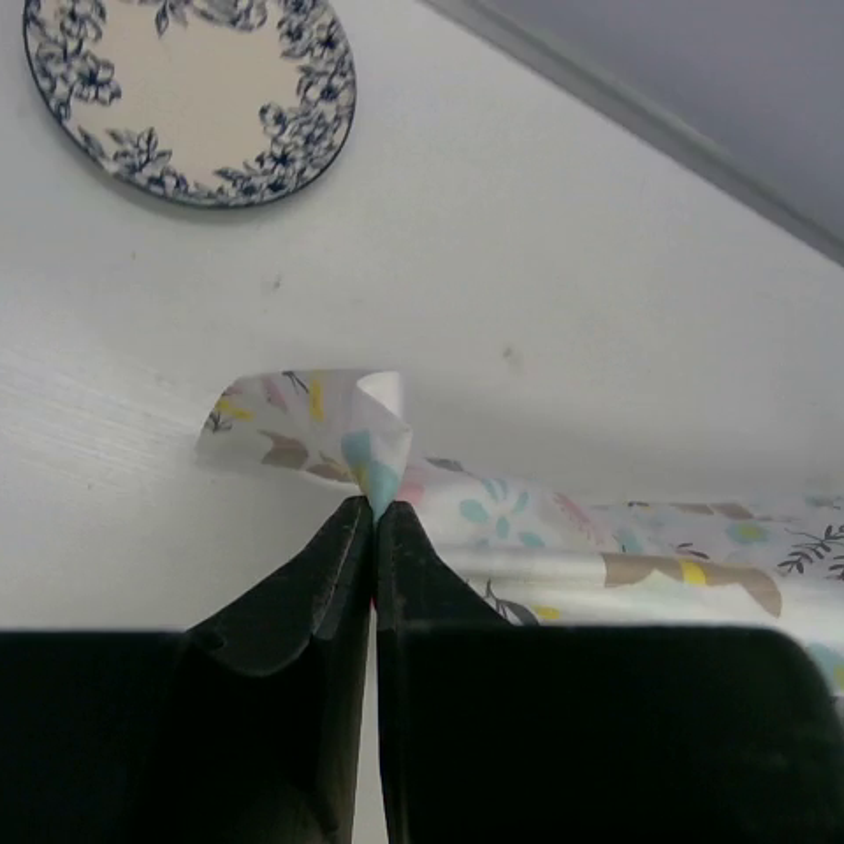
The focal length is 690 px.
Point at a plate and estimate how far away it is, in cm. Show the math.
Location: (187, 90)
Opposite edges: (44, 103), (354, 103)
Span in pixels = 354 − 44 = 310 px
Real span ≈ 20.6 cm
Distance from the camera = focal length × real span ÷ span in pixels = 690 × 20.6 ÷ 310 = 45.9 cm
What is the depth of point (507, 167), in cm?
57.4
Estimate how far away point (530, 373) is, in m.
0.55
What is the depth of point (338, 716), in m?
0.09
